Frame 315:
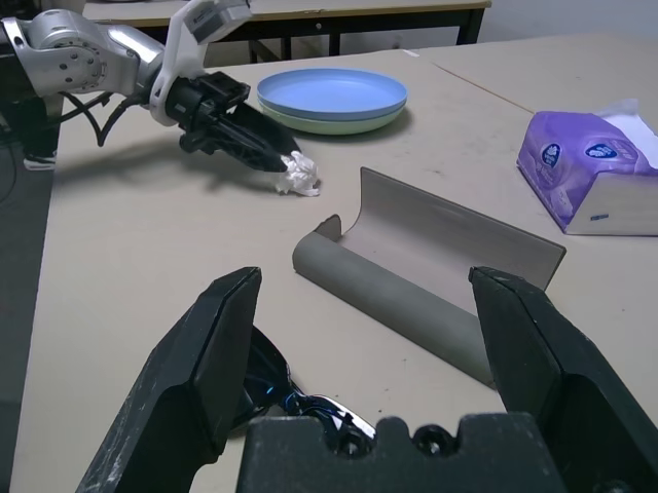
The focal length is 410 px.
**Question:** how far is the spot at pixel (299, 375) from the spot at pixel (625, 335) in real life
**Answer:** Somewhere around 20.9 centimeters.

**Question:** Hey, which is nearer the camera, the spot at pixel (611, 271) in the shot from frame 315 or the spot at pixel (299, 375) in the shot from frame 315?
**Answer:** The spot at pixel (299, 375) in the shot from frame 315 is closest.

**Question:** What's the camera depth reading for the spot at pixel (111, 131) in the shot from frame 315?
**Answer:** About 45.1 centimeters.

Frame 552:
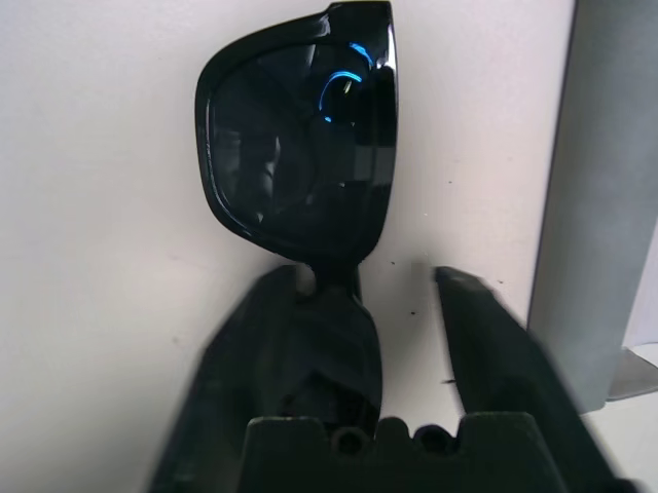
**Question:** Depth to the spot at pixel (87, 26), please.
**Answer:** About 9.5 centimeters from the camera.

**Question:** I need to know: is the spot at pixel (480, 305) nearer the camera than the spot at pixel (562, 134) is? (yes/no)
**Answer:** Yes.

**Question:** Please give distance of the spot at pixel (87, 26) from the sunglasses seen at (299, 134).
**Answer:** Roughly 5.6 centimeters in a straight line.

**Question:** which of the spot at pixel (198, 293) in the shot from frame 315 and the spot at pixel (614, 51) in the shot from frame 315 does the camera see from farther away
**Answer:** I think the spot at pixel (614, 51) in the shot from frame 315.

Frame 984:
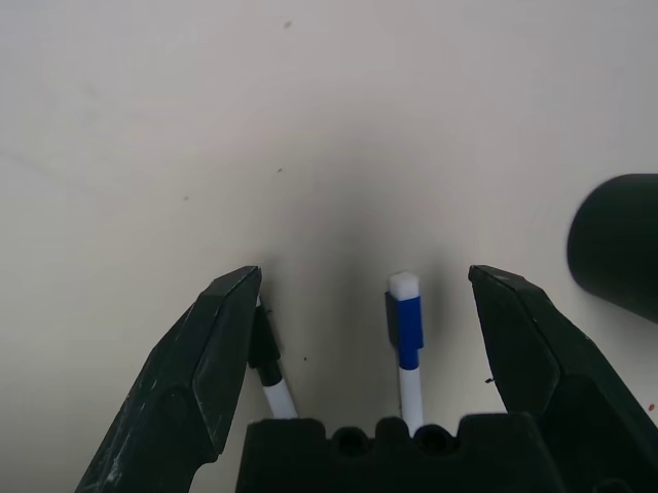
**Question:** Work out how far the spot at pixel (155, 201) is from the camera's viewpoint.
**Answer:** 13.7 centimeters, roughly.

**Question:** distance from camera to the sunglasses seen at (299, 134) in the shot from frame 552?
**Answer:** 10.5 centimeters.

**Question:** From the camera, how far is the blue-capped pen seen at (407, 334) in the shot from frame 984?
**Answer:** It's roughly 16.8 centimeters from the lens.

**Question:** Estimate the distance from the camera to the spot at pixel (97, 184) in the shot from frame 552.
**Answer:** Somewhere near 11.0 centimeters.

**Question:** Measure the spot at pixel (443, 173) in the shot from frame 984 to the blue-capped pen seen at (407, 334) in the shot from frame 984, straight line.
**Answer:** Approximately 6.7 centimeters.

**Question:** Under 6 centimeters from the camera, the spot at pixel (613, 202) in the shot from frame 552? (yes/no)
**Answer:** No.

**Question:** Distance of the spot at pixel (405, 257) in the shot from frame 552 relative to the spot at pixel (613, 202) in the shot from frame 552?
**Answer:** Close to 6.7 centimeters.

